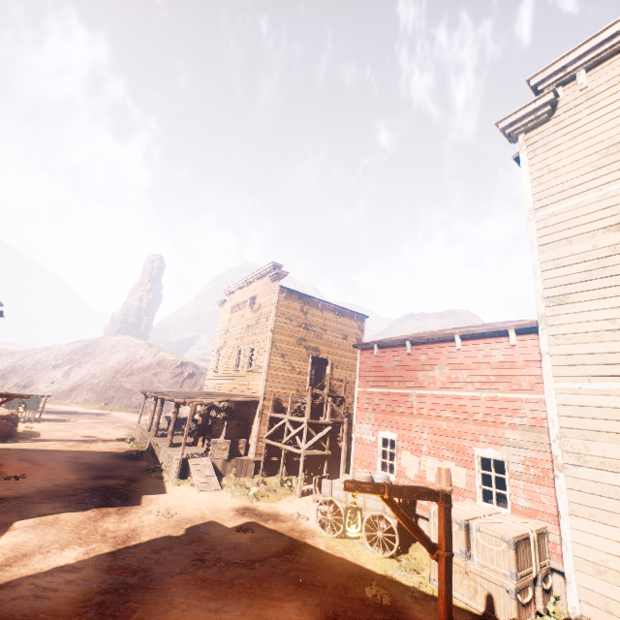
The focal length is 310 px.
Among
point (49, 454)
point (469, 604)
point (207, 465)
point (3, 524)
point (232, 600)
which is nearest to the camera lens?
point (232, 600)

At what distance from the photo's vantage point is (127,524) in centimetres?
952

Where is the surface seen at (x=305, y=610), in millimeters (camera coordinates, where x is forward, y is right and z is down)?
(6473, -91, 6280)

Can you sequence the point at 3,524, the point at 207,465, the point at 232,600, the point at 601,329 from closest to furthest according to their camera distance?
1. the point at 601,329
2. the point at 232,600
3. the point at 3,524
4. the point at 207,465

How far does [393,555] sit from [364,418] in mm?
5174

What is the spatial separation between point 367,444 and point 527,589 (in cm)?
684

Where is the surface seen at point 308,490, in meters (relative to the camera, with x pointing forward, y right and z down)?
(15.41, -0.07, 8.98)

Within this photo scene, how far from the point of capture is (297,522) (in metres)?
11.2

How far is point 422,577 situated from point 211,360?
2141 cm

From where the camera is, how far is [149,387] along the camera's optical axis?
53.9 metres

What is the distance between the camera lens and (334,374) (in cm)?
2147

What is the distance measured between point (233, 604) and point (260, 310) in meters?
15.9

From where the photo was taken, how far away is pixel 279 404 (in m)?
18.5

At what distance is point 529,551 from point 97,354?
3107 inches

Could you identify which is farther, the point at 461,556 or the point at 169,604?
the point at 461,556

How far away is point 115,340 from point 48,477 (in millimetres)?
68643

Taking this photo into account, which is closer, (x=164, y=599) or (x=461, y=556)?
(x=164, y=599)

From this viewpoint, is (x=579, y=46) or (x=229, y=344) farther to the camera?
(x=229, y=344)

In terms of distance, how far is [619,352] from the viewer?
571 centimetres

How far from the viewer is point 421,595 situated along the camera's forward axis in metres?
7.48

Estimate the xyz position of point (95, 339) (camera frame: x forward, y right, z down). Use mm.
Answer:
(76562, -52996, 7297)

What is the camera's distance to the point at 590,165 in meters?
6.86

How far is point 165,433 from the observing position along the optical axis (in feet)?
73.3
